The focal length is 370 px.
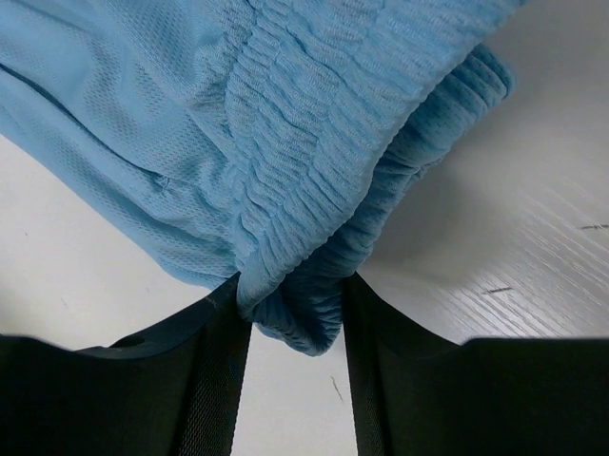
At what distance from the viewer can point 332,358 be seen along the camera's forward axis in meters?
0.182

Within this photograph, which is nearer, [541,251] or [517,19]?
[517,19]

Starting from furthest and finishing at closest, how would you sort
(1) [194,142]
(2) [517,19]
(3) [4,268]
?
(3) [4,268]
(1) [194,142]
(2) [517,19]

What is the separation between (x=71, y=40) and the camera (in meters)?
0.160

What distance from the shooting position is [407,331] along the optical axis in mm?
82

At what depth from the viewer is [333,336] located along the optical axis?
5.31 inches

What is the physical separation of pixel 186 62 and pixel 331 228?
0.082 metres

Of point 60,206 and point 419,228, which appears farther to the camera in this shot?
point 60,206

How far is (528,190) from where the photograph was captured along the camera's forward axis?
0.384 feet

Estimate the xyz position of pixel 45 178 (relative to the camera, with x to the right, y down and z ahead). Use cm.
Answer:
(-16.3, -2.9, 22.5)

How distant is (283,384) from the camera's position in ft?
0.675

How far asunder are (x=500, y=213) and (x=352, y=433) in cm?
14.3

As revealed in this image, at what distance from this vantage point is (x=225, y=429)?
0.326 feet

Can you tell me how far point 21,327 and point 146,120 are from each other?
0.960 feet

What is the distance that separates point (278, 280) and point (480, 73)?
79mm

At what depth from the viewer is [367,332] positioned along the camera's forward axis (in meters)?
0.083

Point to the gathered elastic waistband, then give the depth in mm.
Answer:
[295, 285], 127 mm

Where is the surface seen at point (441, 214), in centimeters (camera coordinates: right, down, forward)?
(4.5, -0.4, 13.2)
